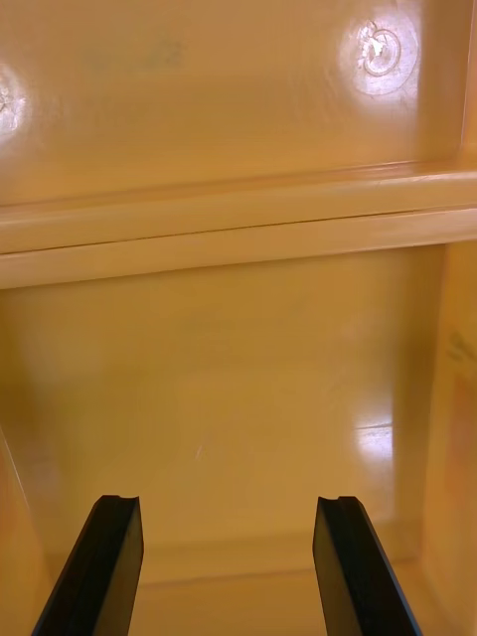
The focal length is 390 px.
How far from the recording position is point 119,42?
0.198 meters

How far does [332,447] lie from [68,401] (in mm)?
189

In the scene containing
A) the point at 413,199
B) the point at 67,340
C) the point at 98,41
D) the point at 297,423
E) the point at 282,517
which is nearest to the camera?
the point at 413,199

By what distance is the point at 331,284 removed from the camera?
0.245 meters

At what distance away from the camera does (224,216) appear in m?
0.166

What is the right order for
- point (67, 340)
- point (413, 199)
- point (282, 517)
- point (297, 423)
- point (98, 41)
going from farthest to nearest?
point (282, 517) → point (297, 423) → point (67, 340) → point (98, 41) → point (413, 199)

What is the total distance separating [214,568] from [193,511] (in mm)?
64

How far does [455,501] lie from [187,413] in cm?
19.3

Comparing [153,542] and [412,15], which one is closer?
[412,15]

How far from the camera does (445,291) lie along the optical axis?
9.73 inches

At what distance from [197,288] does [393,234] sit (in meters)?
0.118

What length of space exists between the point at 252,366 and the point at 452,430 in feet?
0.457

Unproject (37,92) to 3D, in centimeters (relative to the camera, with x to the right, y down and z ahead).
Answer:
(-10.2, -11.9, 20.4)

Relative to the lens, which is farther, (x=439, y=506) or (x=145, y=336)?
(x=439, y=506)

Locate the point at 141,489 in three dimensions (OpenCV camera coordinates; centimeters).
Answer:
(-6.6, 12.8, 29.1)

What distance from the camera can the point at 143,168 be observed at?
0.218 m

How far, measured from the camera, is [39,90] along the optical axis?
20.4 centimetres

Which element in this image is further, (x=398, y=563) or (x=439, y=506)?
(x=398, y=563)

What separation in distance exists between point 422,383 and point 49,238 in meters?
0.248

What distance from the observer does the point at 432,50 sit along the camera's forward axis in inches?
8.06

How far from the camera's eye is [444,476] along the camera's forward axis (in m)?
0.274

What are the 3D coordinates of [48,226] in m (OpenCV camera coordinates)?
(-0.077, -0.039, 0.165)

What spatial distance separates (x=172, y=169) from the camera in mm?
219
